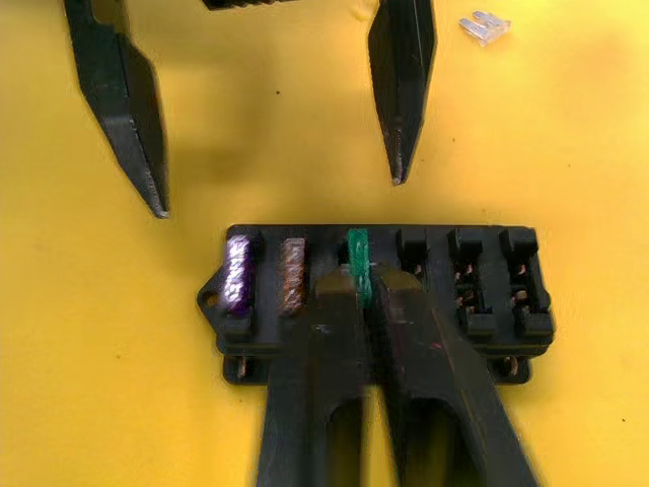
[request] What depth would a depth sensor at the camera report for the surface at x=356, y=358 (centimetres)?
[reply] 6 centimeters.
[request] Between the surface at x=247, y=204 and the pale grey fuse at x=484, y=27, what's the distance (centimetres)?
[reply] 14 centimeters.
[request] Can you measure the surface at x=405, y=19 to the surface at x=356, y=358 (centimetres)?
[reply] 10 centimeters.
